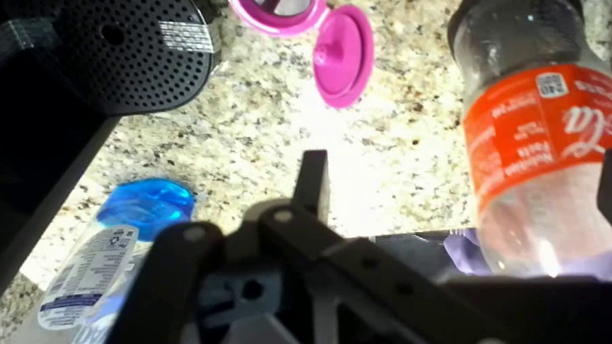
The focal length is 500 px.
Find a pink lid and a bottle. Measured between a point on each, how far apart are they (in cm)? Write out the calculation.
Pink lid: pixel (344, 44), depth ≈ 24.7 cm
Bottle: pixel (61, 335), depth ≈ 35.8 cm
Gap in the image plane ≈ 28.3 cm
Depth gap = 35.8 - 24.7 = 11.1 cm
Total distance = sqrt(gap in the image plane^2 + depth gap^2) = sqrt(28.3^2 + 11.1^2) = 30.4 cm
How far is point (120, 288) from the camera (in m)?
0.374
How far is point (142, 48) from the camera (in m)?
0.306
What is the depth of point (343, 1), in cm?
31.4
